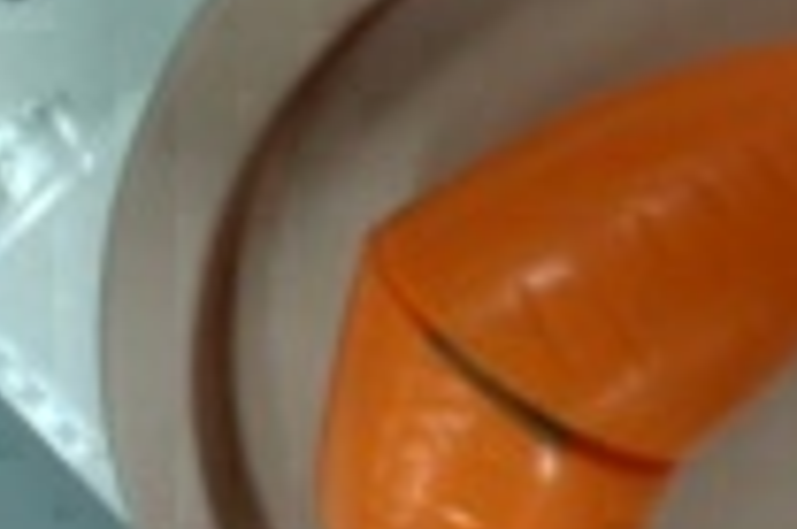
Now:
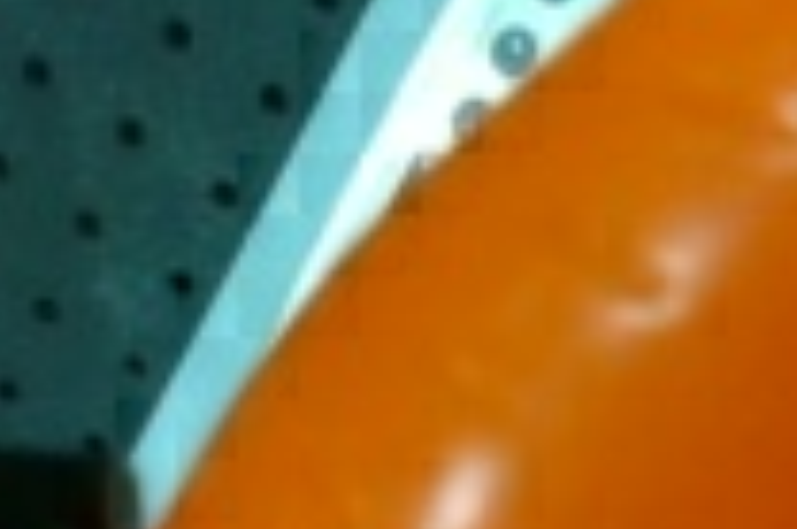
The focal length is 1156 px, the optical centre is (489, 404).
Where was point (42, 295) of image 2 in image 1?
out of view
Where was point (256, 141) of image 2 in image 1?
out of view
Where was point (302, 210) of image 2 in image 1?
out of view
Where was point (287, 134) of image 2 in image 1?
out of view
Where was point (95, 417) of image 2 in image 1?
out of view
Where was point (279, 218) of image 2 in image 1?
out of view
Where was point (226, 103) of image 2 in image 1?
out of view
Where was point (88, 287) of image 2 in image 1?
out of view
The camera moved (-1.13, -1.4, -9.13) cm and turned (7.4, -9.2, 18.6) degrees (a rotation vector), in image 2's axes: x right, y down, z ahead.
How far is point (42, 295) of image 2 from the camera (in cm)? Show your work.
Match in image 1: out of view, so can't triangulate
Estimated depth ≈ 30.1 cm
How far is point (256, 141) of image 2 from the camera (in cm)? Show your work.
Match in image 1: out of view, so can't triangulate
Estimated depth ≈ 26.8 cm
